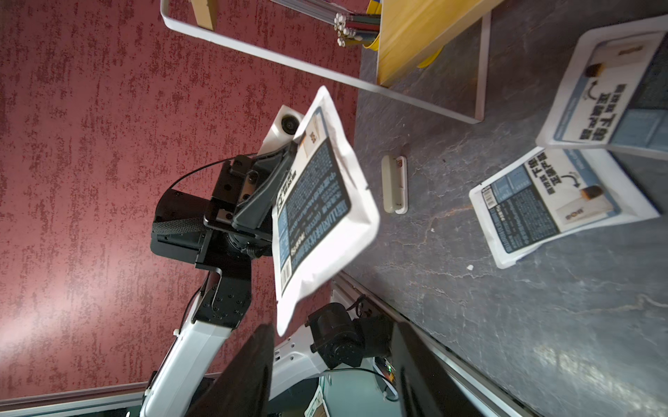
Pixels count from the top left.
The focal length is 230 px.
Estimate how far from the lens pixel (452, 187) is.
0.349 meters
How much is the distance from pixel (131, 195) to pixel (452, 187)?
0.706 meters
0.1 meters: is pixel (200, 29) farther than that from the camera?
yes
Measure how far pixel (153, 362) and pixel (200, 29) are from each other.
0.746 meters
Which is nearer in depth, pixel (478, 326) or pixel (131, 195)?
pixel (478, 326)
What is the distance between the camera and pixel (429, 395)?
0.062 meters
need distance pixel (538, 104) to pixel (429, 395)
0.314 meters
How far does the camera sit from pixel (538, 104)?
0.253 meters
